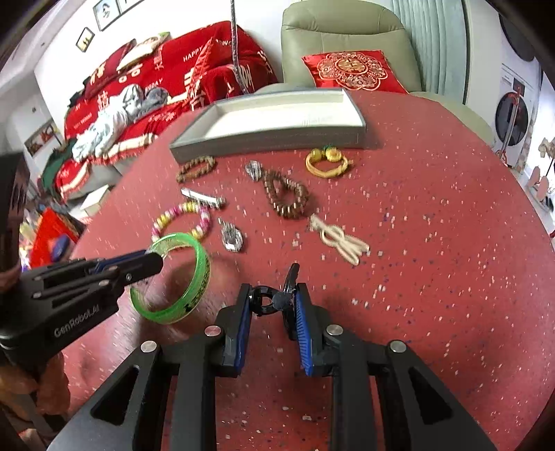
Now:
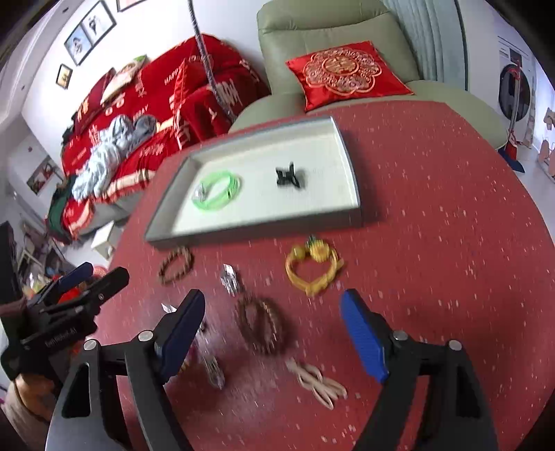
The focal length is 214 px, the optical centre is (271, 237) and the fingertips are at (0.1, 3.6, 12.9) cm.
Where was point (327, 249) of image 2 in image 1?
[339, 154]
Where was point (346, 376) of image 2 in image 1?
[366, 233]
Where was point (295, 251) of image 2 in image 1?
[313, 152]
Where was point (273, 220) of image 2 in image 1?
[297, 128]
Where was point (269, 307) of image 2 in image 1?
[293, 182]
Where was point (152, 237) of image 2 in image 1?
[182, 143]
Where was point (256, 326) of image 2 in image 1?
[279, 198]
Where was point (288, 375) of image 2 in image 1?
[310, 234]
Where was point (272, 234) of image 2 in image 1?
[292, 146]
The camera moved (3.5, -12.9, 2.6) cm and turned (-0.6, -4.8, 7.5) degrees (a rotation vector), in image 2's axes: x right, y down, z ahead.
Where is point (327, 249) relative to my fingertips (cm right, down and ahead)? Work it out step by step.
Match in image 1: (339, 154)
Lens distortion: too large to triangulate
Depth ≈ 20.6 cm
Right of the camera = (x - centre x) × depth / focal length = (327 - 271) × 20.6 / 214 = 5.4 cm
Down from the camera = (y - centre y) × depth / focal length = (249 - 237) × 20.6 / 214 = 1.2 cm
Offset = (right, down, depth) - fingertips = (5.4, 1.2, 20.6) - (0.1, 3.6, 12.9) = (5.3, -2.4, 7.7) cm
Would closing now pinch that exact spot? no
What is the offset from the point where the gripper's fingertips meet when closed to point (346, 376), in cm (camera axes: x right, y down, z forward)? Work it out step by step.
Match in image 1: (366, 233)
Lens distortion: too large to triangulate
Depth ≈ 13.9 cm
Right of the camera ≈ 6.1 cm
Down from the camera ≈ 11.3 cm
Offset = (right, down, depth) - fingertips = (6.1, 11.3, 13.9) - (0.1, 3.6, 12.9) = (6.0, 7.7, 1.0) cm
Would closing now pinch that exact spot? no
